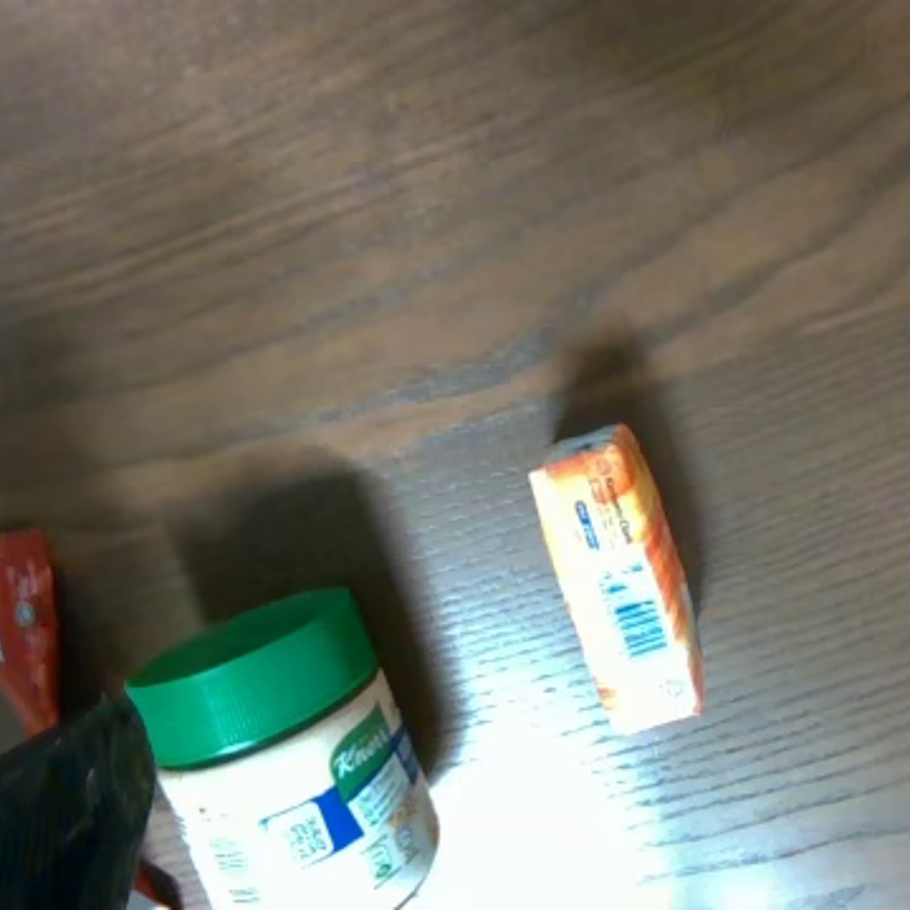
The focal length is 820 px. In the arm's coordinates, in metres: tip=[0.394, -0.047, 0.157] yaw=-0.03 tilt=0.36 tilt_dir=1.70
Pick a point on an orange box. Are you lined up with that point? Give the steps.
Orange box: at (610, 542)
Going straight down, the gripper lands at: (572, 556)
Offset right in the picture ~ 0.009 m
Offset up in the picture ~ 0.003 m
Picture right, in the arm's axes = (cos(yaw), sin(yaw)) = (cos(-0.03), sin(-0.03)) = (1.000, -0.030)
Picture up, in the arm's axes = (-sin(yaw), cos(yaw)) = (0.030, 1.000)
Move = offset right * picture right + offset up * picture up = 0.009 * (1.000, -0.030) + 0.003 * (0.030, 1.000) = (0.009, 0.003) m
New position = tip + move = (0.394, -0.047) + (0.009, 0.003) = (0.403, -0.044) m
Distance to move = sqrt(0.009**2 + 0.003**2) = 0.009 m
Lined up (within 0.02 m)? 0.009 < 0.02, so yes
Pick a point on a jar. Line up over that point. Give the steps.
Jar: at (289, 772)
Going straight down, the gripper lands at: (572, 556)
Offset right in the picture ~ -0.071 m
Offset up in the picture ~ -0.055 m
Picture right, in the arm's axes = (cos(yaw), sin(yaw)) = (cos(-0.03), sin(-0.03)) = (1.000, -0.030)
Picture up, in the arm's axes = (-sin(yaw), cos(yaw)) = (0.030, 1.000)
Move = offset right * picture right + offset up * picture up = -0.071 * (1.000, -0.030) + (-0.055) * (0.030, 1.000) = (-0.073, -0.053) m
New position = tip + move = (0.394, -0.047) + (-0.073, -0.053) = (0.321, -0.100) m
Distance to move = sqrt((-0.073)**2 + (-0.053)**2) = 0.090 m
Lined up to begin with (within 0.02 m)? 0.090 >= 0.02, so no
